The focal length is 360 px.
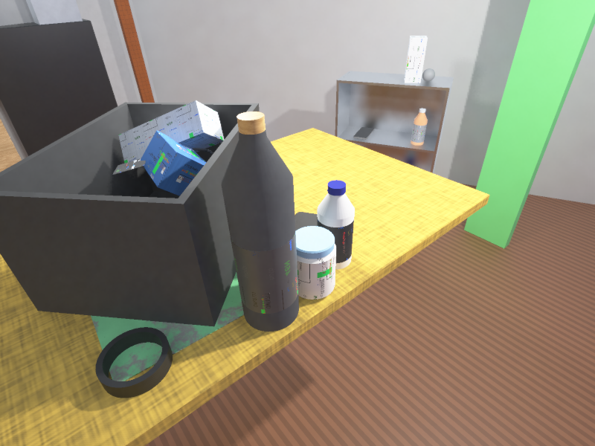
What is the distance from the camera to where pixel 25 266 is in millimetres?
521

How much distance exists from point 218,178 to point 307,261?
0.596 ft

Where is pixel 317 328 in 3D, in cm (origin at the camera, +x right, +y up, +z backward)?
(9.4, -48.9, -164.2)

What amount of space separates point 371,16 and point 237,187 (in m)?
2.43

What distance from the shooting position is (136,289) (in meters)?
0.52

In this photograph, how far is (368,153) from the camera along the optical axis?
1051 mm

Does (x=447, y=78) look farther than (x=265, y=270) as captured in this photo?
Yes

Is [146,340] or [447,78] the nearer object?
[146,340]

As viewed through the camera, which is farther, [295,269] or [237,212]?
[295,269]

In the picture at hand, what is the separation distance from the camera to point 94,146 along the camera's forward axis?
677mm

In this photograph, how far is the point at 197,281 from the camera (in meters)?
0.49

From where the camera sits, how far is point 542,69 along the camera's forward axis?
1591 mm

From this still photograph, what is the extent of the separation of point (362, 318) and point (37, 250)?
1.42 meters

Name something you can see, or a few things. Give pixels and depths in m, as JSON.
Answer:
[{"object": "box", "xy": [178, 127], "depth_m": 0.679}, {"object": "card", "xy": [129, 166], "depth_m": 0.645}, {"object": "bottle", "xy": [262, 227], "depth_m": 0.423}]

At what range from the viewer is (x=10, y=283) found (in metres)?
0.64

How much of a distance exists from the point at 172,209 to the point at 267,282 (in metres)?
0.15

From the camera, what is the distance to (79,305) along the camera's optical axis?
55.7 cm

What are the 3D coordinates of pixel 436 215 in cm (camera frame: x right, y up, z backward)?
(30.2, 1.5, -77.2)
